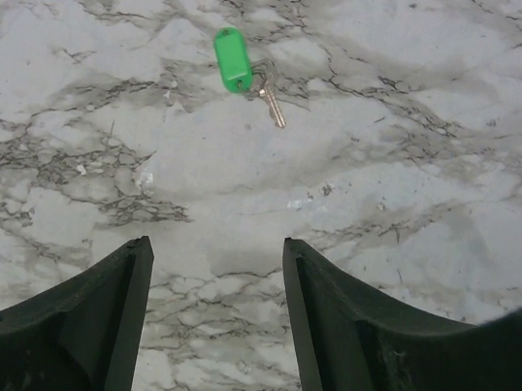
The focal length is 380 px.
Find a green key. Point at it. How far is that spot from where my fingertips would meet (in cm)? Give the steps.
Where the fingertips would meet: at (216, 248), depth ≈ 14.9 cm
Green key: at (231, 50), depth ≈ 28.1 cm
Forward = object depth − fingertip depth = 28.1 − 14.9 = 13.2 cm
Right of the fingertips ≈ 0.6 cm
Down from the fingertips ≈ -12.9 cm
Straight-line distance = √(forward² + right² + down²) = √(13.2² + 0.6² + (-12.9)²) = 18.5 cm
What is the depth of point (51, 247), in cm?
28.9
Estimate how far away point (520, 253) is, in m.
0.28
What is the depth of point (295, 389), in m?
0.28
